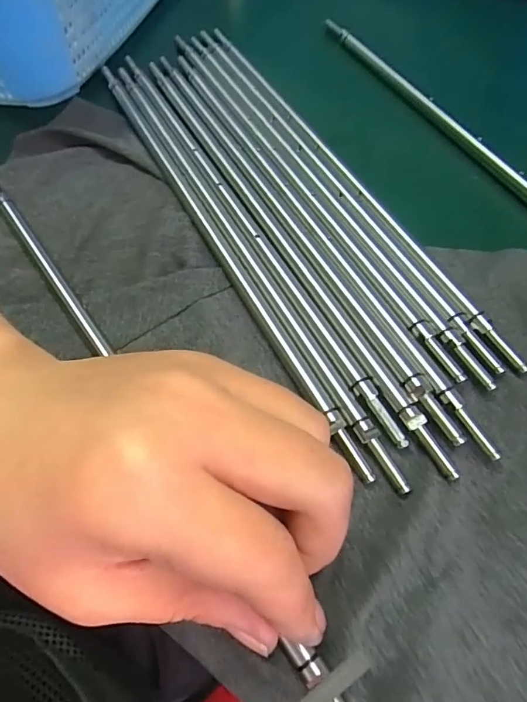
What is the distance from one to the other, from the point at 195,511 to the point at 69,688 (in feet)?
0.69

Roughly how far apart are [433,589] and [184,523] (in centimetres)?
8.3

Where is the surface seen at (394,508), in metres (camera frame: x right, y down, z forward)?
(0.043, 0.051, 0.150)

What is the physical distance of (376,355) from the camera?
0.17 m

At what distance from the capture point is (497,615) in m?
0.14

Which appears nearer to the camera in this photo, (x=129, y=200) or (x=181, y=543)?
(x=181, y=543)

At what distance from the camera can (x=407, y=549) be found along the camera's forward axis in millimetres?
140

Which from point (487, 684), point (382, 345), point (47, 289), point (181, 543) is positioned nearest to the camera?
point (181, 543)

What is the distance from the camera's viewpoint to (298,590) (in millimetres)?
113

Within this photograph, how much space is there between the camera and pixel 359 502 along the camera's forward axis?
0.15 metres

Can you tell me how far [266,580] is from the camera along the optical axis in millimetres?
105

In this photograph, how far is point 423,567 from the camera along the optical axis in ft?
0.45

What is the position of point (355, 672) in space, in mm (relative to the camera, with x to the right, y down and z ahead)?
(24, 85, 121)

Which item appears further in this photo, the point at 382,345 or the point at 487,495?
the point at 382,345

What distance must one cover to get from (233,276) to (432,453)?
0.11 m

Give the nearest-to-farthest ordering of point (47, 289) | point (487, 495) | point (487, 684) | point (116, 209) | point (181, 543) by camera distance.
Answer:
point (181, 543), point (487, 684), point (487, 495), point (47, 289), point (116, 209)

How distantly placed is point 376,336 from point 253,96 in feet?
0.54

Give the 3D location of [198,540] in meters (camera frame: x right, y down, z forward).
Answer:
(-0.014, 0.040, 0.098)

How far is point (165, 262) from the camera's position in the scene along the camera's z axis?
0.676ft

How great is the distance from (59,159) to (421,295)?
0.639ft

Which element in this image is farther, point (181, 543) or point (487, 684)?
point (487, 684)

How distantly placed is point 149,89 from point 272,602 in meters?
0.27

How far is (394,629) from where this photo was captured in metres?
0.13
